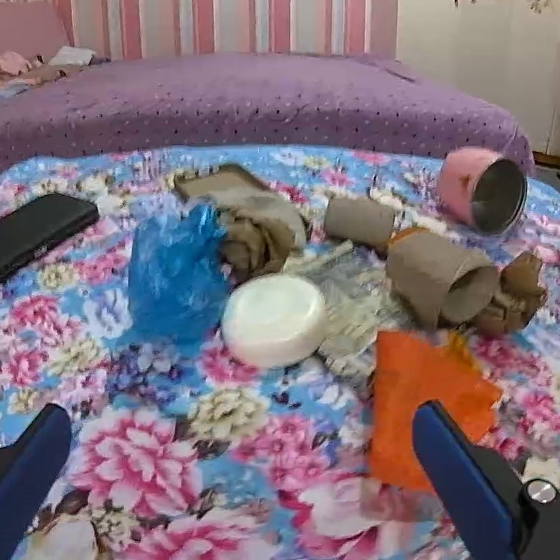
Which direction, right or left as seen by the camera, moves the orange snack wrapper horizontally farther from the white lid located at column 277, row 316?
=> right
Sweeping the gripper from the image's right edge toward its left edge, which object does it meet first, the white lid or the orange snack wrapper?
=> the orange snack wrapper
